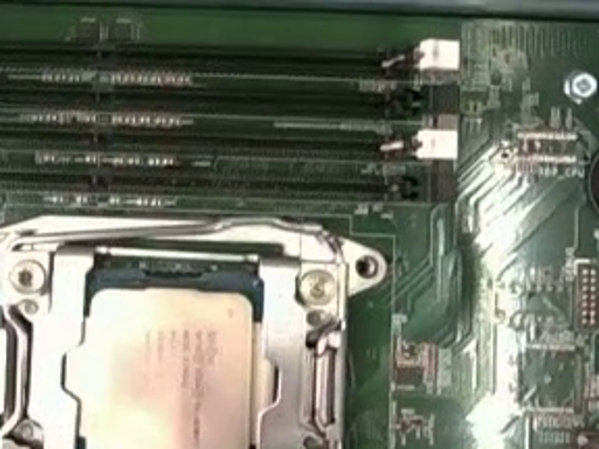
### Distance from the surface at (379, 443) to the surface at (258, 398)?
0.033 meters.

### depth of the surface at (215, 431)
0.194 meters.

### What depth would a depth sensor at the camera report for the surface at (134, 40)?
0.199 meters.

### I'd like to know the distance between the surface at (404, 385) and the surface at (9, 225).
0.104 meters.

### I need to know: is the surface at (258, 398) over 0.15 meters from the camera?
Yes.

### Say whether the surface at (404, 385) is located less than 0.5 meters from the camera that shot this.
Yes.

